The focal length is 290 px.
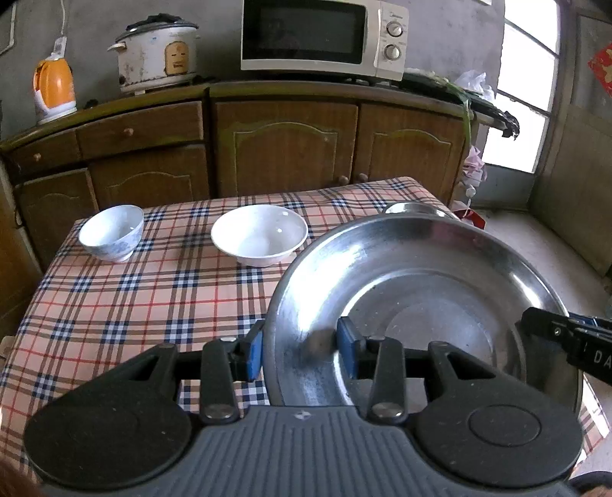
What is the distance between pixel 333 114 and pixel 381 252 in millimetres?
591

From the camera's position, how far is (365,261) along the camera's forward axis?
194 millimetres

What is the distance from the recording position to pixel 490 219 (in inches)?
62.51

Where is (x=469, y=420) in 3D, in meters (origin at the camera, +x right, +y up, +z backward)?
(0.038, -0.037, -0.050)

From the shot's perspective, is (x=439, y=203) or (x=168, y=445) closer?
(x=168, y=445)

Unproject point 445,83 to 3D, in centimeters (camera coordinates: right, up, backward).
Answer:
(41.8, 52.7, -65.2)

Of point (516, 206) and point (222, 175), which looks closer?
point (222, 175)

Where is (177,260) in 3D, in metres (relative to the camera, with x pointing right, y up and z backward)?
(-0.213, 0.002, -0.446)

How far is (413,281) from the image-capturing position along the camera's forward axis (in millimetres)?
192

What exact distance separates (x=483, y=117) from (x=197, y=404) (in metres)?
1.033

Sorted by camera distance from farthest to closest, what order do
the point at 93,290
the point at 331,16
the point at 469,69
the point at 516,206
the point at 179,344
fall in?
the point at 516,206 > the point at 469,69 > the point at 331,16 > the point at 93,290 > the point at 179,344

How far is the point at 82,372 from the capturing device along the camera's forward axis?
0.265m

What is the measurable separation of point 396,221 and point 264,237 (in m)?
0.318

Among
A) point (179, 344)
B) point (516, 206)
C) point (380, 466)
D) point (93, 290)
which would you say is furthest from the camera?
point (516, 206)

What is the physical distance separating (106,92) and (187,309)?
112.9 cm

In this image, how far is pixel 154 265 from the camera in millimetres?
433

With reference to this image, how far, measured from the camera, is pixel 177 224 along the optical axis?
526 mm

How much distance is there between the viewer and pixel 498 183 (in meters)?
1.624

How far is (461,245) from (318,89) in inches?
23.29

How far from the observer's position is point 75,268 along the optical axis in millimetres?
401

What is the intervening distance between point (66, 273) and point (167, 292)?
0.233 metres

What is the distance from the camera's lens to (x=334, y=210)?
58.6 cm

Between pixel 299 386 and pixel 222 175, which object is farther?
pixel 222 175
